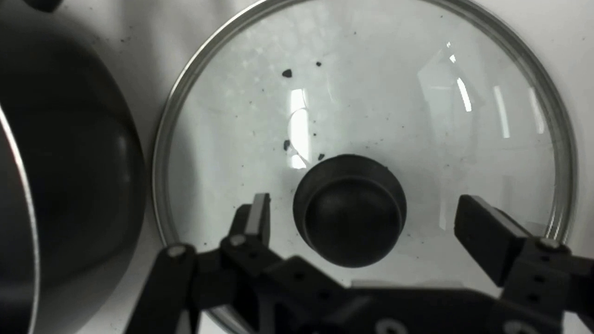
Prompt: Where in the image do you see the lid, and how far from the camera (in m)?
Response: 371,83, 0.203 m

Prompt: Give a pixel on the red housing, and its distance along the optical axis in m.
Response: This image doesn't seem to have a red housing in it.

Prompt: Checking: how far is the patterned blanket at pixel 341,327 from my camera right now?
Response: I can't answer that: there isn't a patterned blanket in the photo.

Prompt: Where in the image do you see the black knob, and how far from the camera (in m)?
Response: 352,222, 0.161 m

